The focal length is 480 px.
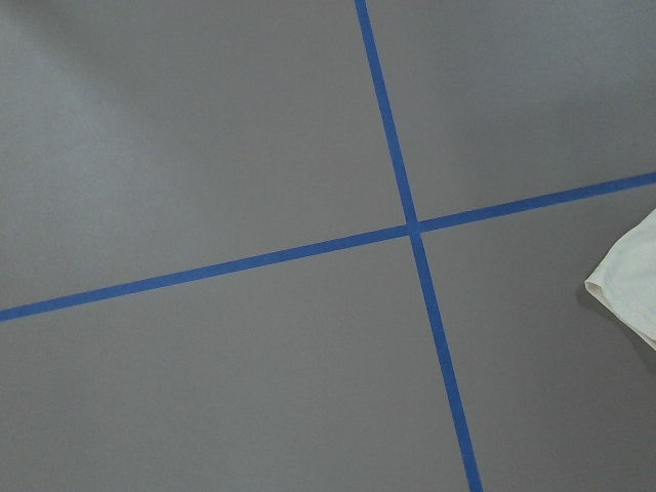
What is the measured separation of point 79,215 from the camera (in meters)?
0.44

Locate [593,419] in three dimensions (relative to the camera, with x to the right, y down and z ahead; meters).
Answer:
(0.213, 0.137, 0.382)

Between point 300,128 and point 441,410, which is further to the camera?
point 300,128

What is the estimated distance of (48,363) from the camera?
1.368ft

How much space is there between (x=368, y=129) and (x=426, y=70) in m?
0.08

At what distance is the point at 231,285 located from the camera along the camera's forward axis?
16.50 inches

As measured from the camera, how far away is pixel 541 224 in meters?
0.41

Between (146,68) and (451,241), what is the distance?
334mm

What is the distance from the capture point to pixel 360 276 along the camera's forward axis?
1.357 ft

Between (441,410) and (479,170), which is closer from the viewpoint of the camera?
(441,410)

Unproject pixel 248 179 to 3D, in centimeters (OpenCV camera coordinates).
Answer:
(-7.3, -6.3, 43.6)

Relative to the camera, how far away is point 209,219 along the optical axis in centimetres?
43.1

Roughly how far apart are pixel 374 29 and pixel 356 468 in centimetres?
39.5

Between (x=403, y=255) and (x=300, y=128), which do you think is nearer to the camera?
(x=403, y=255)

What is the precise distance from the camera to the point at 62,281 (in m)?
0.43

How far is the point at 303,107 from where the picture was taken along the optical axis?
1.461 feet

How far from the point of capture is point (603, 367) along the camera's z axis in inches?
15.30

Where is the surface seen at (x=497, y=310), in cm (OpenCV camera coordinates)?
(14.2, 5.2, 40.2)

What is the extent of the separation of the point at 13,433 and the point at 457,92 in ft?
1.62

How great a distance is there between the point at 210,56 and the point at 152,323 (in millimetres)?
258

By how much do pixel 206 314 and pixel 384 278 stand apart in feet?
0.52
